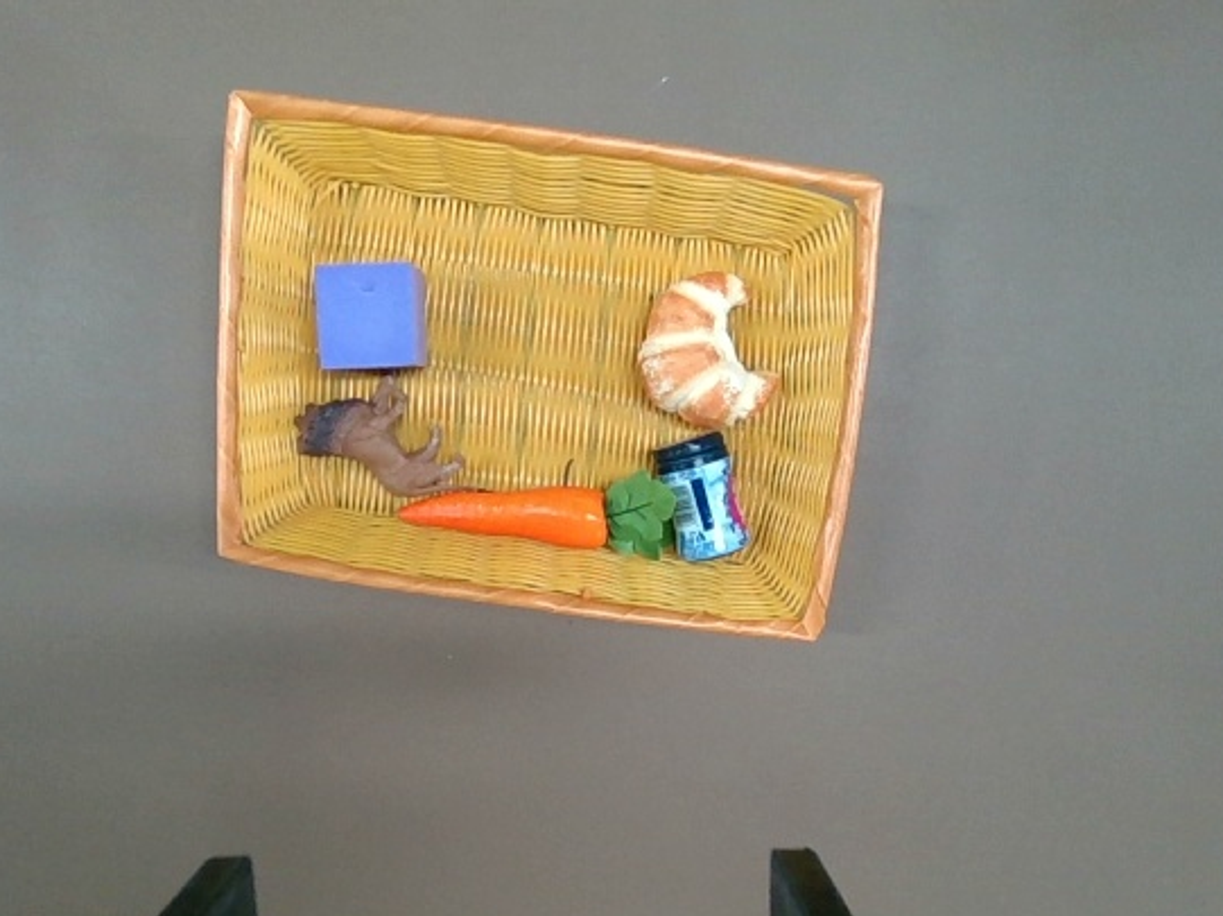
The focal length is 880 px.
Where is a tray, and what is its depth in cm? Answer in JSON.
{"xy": [842, 408], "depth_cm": 54.1}
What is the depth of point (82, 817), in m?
0.645
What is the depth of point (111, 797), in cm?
64.3
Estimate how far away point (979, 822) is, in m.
0.638
